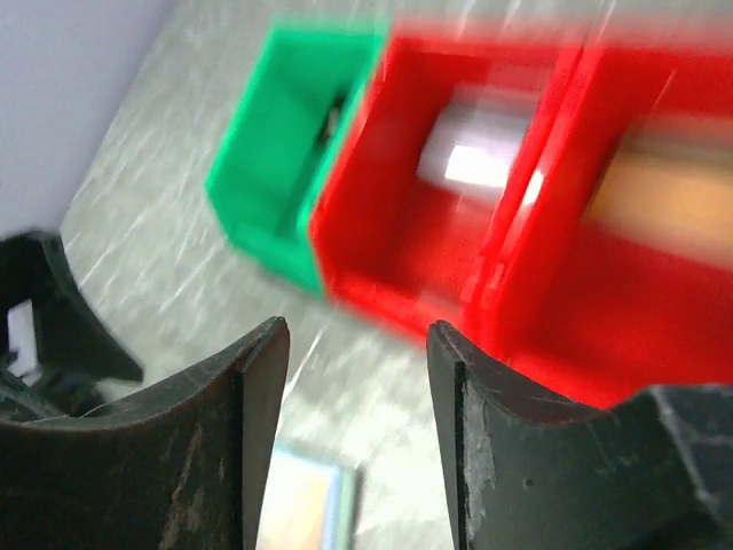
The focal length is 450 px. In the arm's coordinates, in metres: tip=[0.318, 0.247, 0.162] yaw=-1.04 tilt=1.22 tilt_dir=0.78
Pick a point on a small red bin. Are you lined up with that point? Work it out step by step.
Small red bin: at (406, 246)
Spot straight below the gripper: (510, 354)
Error right in the image ≈ -0.069 m
Error up in the image ≈ 0.079 m
Image right, in the arm's axes = (cos(yaw), sin(yaw)) = (cos(-1.04), sin(-1.04)) = (0.506, -0.862)
Image up, in the arm's axes = (-sin(yaw), cos(yaw)) = (0.862, 0.506)
Move = error right × image right + error up × image up = -0.069 × (0.506, -0.862) + 0.079 × (0.862, 0.506) = (0.033, 0.099) m
Target = tip + move = (0.318, 0.247) + (0.033, 0.099) = (0.351, 0.346) m
Length of the move = √(0.033² + 0.099²) = 0.104 m
Lined up (within 0.02 m)? 0.104 ≥ 0.02, so no
